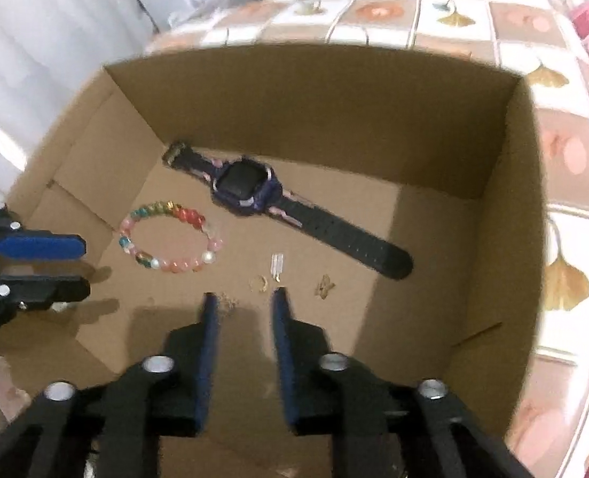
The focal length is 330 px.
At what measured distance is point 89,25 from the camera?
1.016 meters

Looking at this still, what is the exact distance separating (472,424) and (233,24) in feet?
1.634

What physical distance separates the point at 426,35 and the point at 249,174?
0.851 feet

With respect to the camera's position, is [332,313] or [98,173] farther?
[98,173]

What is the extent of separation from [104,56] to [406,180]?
154.7cm

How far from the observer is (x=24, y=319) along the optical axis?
0.186m

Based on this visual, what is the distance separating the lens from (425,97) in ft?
0.493

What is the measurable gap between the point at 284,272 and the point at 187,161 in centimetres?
14.1

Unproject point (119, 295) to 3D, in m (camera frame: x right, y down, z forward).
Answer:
(-0.143, 0.049, 0.241)

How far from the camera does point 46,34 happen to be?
84.2 centimetres

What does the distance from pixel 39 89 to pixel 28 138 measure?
208mm

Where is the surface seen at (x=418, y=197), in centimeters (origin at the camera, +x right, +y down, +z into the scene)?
(8.8, -2.8, 21.8)

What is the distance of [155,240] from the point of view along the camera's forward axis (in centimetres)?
25.4

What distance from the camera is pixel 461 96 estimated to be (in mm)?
138

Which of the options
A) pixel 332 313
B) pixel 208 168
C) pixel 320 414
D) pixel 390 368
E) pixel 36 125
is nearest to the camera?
pixel 320 414

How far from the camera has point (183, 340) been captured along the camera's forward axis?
0.091 m

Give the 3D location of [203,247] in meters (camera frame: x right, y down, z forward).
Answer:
(-0.068, 0.007, 0.240)

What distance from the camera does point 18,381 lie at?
0.364ft

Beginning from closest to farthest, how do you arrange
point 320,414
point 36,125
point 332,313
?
point 320,414, point 332,313, point 36,125

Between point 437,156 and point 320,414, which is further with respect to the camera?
point 437,156

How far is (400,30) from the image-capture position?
304mm

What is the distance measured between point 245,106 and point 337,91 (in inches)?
2.80

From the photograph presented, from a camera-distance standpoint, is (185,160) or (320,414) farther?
(185,160)
